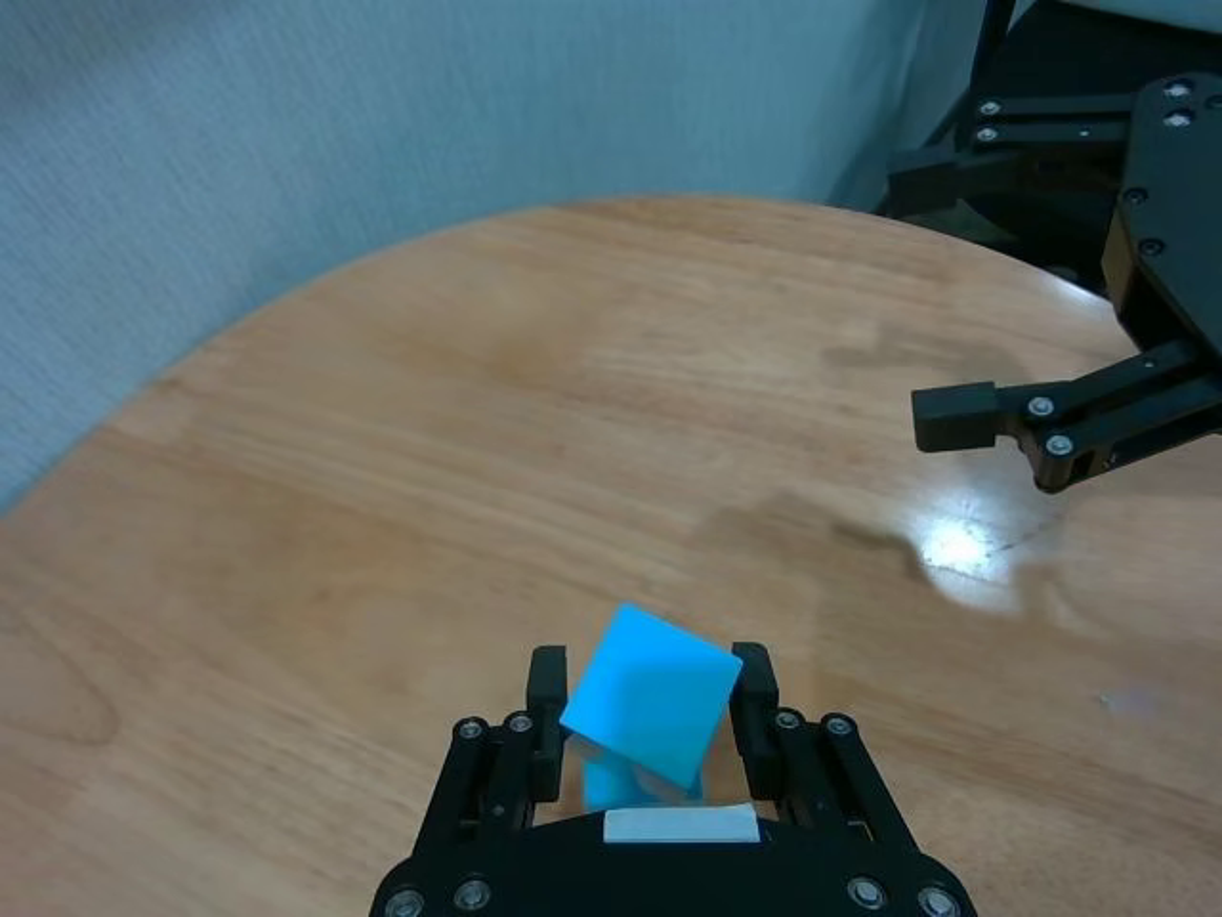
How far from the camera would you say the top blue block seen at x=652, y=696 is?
14.7 centimeters
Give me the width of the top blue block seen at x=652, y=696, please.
2.7 centimeters
